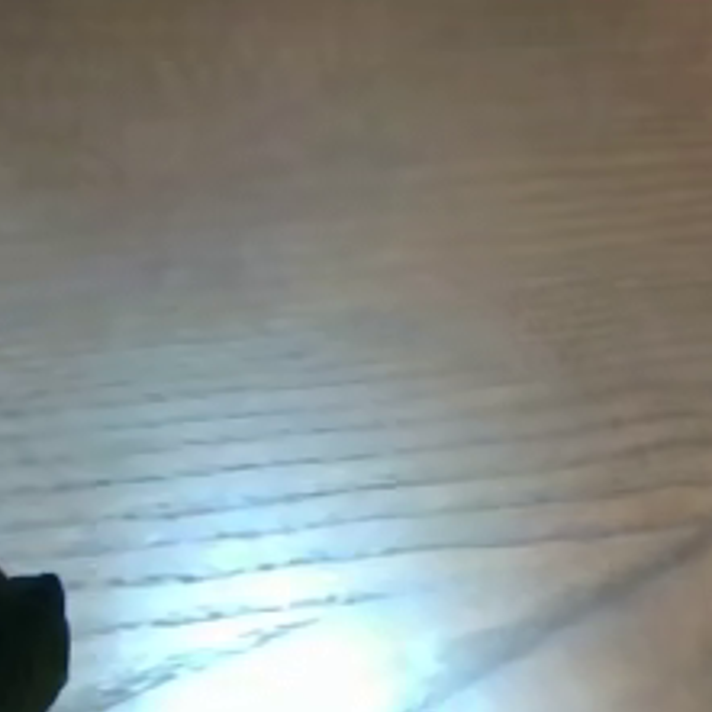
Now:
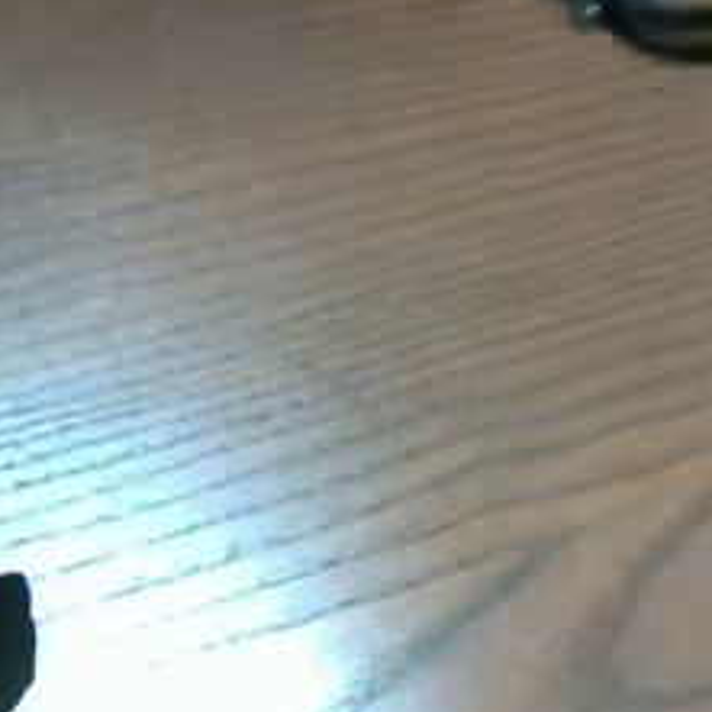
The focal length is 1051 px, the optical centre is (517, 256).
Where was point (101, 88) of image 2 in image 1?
[426, 86]
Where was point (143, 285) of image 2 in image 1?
[432, 242]
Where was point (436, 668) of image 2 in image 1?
[617, 611]
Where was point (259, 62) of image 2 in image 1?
[543, 80]
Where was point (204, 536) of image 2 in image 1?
[447, 453]
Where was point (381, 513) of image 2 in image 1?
[585, 467]
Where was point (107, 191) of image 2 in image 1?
[418, 165]
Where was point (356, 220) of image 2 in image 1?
[600, 217]
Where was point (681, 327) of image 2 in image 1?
out of view
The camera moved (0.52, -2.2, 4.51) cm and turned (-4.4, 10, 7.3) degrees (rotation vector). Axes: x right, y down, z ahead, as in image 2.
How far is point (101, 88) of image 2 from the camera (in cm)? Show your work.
In image 1: (426, 86)
Lens distortion: small
With the camera's turn undone = (426, 86) rotated by (4.4, -10, -7.3) degrees = (206, 21)
Disparity in x = 206 − 101 = 105 px
Pixels from centre = 206 − 517 = -311 px
Depth = (focal length × move right − pixels from centre × move ahead) / disparity = (1051 × 0.52 − (-311) × 4.51) / 105 = (546.52 − (-1402.61)) / 105 = 1949.13 / 105 = 18.6 cm
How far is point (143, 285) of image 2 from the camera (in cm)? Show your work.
In image 1: (432, 242)
Lens distortion: small
With the camera's turn undone = (432, 242) rotated by (4.4, -10, -7.3) degrees = (236, 183)
Disparity in y = 183 − 285 = -102 px
Pixels from centre = 183 − 256 = -73 px
Depth = (focal length × move down − pixels from centre × move ahead) / disparity = (1051 × (-2.2) − (-73) × 4.51) / (-102) = (-2312.2 − (-329.23)) / (-102) = -1982.97 / (-102) = 19.4 cm
